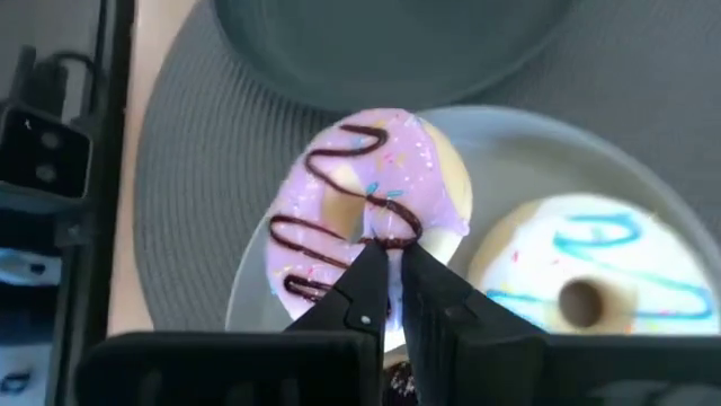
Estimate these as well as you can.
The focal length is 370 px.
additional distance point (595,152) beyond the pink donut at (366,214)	2.7 centimeters
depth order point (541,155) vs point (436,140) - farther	Point (541,155)
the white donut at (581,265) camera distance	12.6 centimeters
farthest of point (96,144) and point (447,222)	Point (96,144)
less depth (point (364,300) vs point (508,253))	Point (364,300)
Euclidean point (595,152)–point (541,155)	2.0 centimeters
